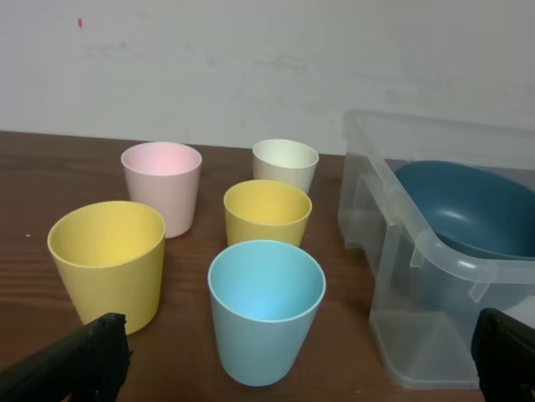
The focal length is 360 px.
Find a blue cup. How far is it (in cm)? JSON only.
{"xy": [266, 278], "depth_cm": 27.6}
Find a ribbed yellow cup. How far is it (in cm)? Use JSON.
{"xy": [106, 239], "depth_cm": 29.2}
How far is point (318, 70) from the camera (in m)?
0.556
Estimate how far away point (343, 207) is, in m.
0.435
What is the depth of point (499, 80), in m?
0.596
